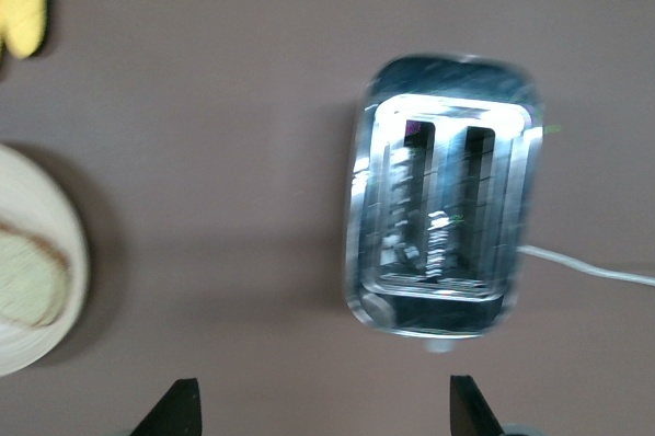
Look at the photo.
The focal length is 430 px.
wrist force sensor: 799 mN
Left or right: which way must the jaws travel to line up with the toaster near [445, 196]?
Answer: Right
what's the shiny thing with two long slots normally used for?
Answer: toasting bread
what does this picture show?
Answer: it's a slightly blurry top-down view of a metal toaster and a plate with a slice of bread, with gripper fingers at the bottom.
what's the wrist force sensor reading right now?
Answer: it's reading 799 mN.
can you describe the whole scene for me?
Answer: a shiny metal toaster with two slots sits on a plain brownish-grey surface, with a white cord running off to the right. on the left there's part of a white plate with a slice of bread on it, and something yellow pokes in at the top left corner. two dark gripper fingers show along the bottom edge.
need the TCP aimed at the toaster near [445, 196], camera frame up or down?
Answer: Up
